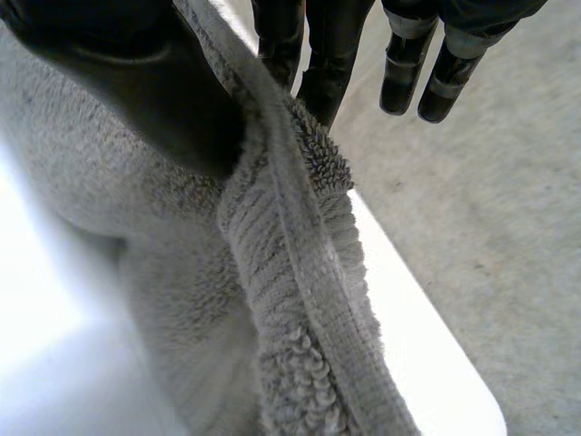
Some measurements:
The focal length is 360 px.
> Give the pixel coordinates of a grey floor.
(508, 227)
